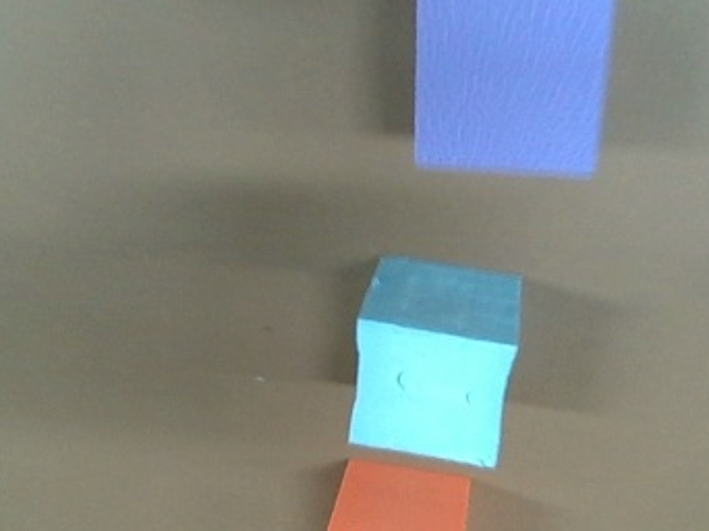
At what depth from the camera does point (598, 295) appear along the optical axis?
0.352 meters

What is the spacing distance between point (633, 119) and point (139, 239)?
0.761 feet

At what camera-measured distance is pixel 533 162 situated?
27.9 cm

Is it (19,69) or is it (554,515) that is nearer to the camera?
(19,69)

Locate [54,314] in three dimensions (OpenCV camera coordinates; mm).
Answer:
(-157, 26, 424)

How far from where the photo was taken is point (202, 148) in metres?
0.363

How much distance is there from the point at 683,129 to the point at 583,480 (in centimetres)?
18.2

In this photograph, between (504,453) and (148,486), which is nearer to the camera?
(504,453)

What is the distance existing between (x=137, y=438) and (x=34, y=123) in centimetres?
18.1

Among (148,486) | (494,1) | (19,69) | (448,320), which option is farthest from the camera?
(148,486)

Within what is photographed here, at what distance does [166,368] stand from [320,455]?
93mm

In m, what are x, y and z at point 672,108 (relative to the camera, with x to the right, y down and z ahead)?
(0.124, -0.061, 0.311)

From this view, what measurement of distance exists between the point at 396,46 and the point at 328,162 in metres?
0.059

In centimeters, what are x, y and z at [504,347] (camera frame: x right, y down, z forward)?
(5.8, 3.2, 30.8)

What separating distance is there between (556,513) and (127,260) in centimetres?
25.2

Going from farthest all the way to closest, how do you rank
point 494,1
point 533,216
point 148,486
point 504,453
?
point 148,486 → point 504,453 → point 533,216 → point 494,1

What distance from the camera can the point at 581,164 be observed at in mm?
276

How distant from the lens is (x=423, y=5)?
0.264 m

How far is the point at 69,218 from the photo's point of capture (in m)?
0.395

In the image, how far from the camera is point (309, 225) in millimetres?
368

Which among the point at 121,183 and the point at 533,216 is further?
the point at 121,183

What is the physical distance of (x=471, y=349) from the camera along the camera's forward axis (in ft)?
1.021

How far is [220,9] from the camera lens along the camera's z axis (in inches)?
13.10
